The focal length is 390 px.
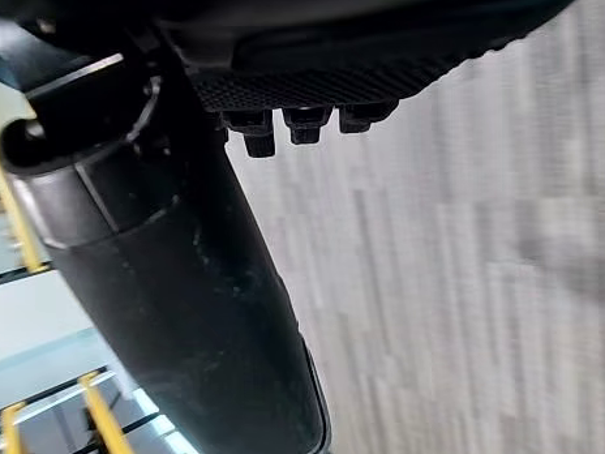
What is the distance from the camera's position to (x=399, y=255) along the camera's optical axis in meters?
0.869

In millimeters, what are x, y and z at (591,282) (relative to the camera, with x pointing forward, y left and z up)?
(614, -416, -82)

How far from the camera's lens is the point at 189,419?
70 millimetres

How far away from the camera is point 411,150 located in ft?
2.573

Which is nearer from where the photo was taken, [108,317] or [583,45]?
[108,317]

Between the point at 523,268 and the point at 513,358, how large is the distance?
17.3cm

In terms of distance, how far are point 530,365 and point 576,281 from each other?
0.592 feet

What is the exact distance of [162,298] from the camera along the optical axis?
0.188 ft

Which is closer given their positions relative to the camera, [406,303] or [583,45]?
[583,45]

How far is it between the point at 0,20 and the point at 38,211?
0.024 m

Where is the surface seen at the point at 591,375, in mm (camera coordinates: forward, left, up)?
(642, -441, -229)

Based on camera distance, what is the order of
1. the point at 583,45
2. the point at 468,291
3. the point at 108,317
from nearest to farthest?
1. the point at 108,317
2. the point at 583,45
3. the point at 468,291

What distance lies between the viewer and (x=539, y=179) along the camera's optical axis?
0.631m

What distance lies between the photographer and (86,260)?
54 millimetres

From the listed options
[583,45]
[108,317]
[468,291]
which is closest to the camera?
[108,317]

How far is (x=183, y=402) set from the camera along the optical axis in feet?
0.221

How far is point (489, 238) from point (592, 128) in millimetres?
216

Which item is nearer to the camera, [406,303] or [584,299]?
[584,299]

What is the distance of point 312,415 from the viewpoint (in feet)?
0.262

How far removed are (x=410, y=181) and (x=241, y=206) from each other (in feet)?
2.545

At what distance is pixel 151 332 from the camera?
6.0 cm

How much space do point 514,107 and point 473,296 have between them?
1.088ft

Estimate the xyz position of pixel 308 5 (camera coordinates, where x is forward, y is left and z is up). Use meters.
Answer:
(0.052, 0.000, 0.028)
